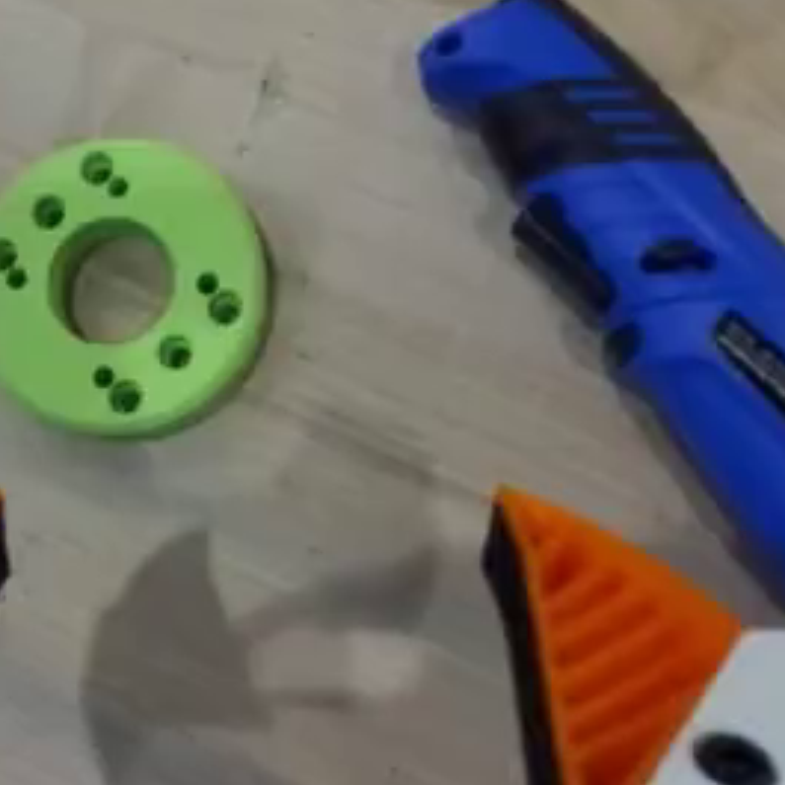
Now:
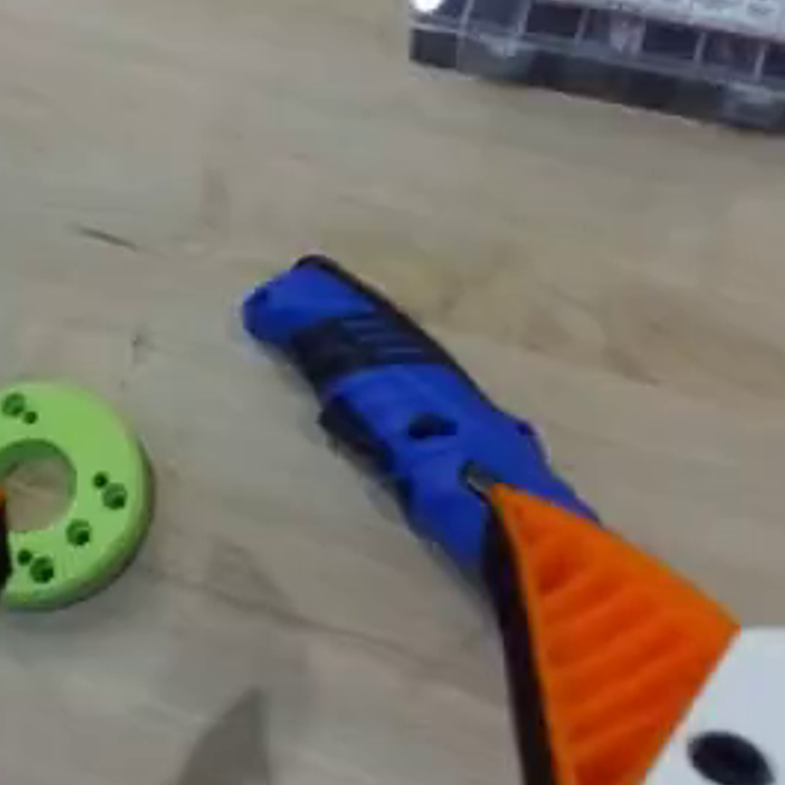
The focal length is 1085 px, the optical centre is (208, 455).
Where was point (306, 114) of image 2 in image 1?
out of view
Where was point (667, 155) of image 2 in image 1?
out of view
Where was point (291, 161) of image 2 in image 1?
out of view
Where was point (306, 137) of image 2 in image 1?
out of view
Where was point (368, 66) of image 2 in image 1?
out of view
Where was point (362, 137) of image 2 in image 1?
out of view
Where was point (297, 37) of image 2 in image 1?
out of view
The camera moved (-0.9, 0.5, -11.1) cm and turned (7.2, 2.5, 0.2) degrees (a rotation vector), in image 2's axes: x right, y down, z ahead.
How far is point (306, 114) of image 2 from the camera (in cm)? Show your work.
Match in image 1: out of view, so can't triangulate
Depth by eye: about 32.7 cm
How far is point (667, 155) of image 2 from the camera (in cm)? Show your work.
Match in image 1: out of view, so can't triangulate
Depth by eye: about 30.8 cm
